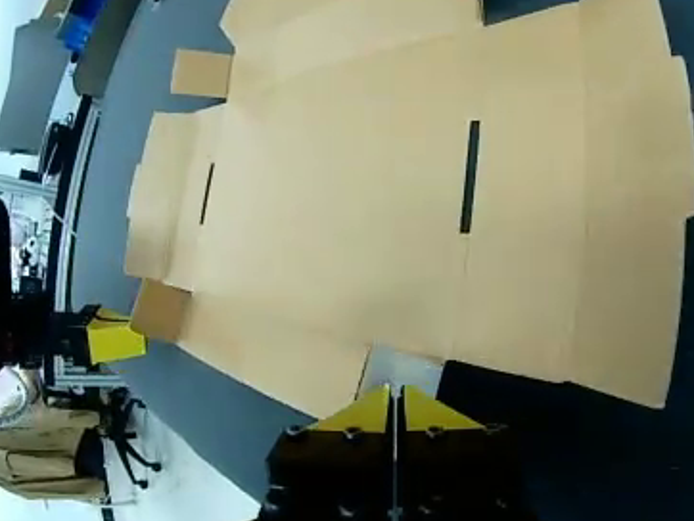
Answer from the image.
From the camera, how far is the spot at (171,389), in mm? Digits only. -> 280
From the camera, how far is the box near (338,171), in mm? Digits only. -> 190
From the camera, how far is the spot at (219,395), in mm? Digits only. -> 235
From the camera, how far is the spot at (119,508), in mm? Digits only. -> 2534
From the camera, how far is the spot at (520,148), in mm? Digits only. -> 130
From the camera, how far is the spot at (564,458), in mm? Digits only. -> 108
